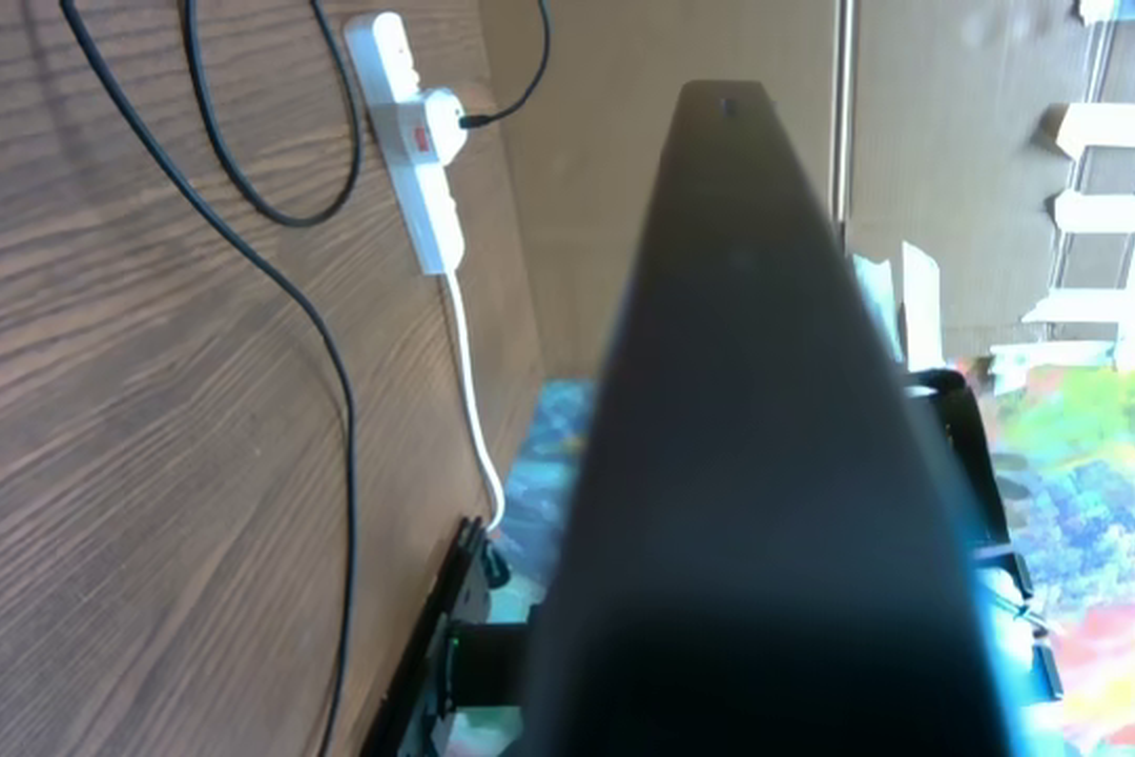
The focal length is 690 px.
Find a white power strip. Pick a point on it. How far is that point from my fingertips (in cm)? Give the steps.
Where the fingertips would meet: at (654, 622), depth ≈ 9.5 cm
White power strip: at (415, 116), depth ≈ 52.0 cm
Forward = object depth - fingertip depth = 52.0 - 9.5 = 42.5 cm
Right of the fingertips ≈ -18.7 cm
Down from the fingertips ≈ -23.6 cm
Distance = √(forward² + right² + down²) = √(42.5² + (-18.7)² + (-23.6)²) = 52.1 cm
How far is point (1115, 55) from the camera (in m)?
0.833
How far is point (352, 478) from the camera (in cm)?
46.5
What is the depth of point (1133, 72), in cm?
84.2
